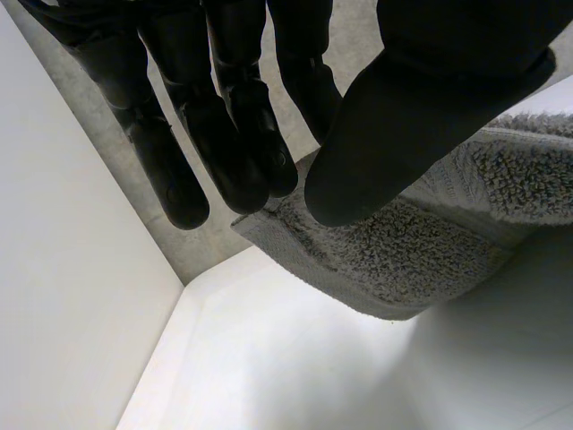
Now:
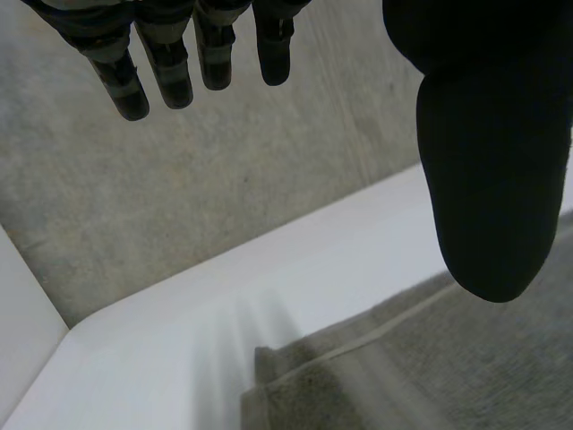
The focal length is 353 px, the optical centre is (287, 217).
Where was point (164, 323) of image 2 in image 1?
[262, 274]
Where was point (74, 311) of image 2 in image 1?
[186, 272]
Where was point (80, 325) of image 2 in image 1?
[192, 282]
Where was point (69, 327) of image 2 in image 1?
[184, 285]
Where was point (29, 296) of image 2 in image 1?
[155, 258]
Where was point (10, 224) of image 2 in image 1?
[135, 203]
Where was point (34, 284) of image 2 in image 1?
[156, 250]
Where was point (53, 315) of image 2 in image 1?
[172, 275]
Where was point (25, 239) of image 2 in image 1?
[147, 215]
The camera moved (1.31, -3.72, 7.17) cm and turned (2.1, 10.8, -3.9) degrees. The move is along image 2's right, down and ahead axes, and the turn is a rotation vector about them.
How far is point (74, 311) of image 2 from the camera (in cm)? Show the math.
Same point in image 1: (186, 272)
Lens distortion: small
With the camera's turn undone = (186, 272) rotated by (-2.1, -10.8, 3.9) degrees = (104, 280)
Disparity in y = 280 − 311 = -31 px
Pixels from centre = 280 − 217 = 63 px
Depth = (focal length × move down − pixels from centre × move ahead) ÷ disparity = (353 × (-3.72) − 63 × 7.17) ÷ (-31) = (-1313.16 − 451.71) ÷ (-31) = -1764.87 ÷ (-31) = 56.9 cm
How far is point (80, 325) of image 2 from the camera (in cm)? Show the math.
Same point in image 1: (192, 282)
Lens distortion: small
With the camera's turn undone = (192, 282) rotated by (-2.1, -10.8, 3.9) degrees = (110, 291)
Disparity in y = 291 − 325 = -34 px
Pixels from centre = 291 − 217 = 74 px
Depth = (focal length × move down − pixels from centre × move ahead) ÷ disparity = (353 × (-3.72) − 74 × 7.17) ÷ (-34) = (-1313.16 − 530.58) ÷ (-34) = -1843.74 ÷ (-34) = 54.2 cm
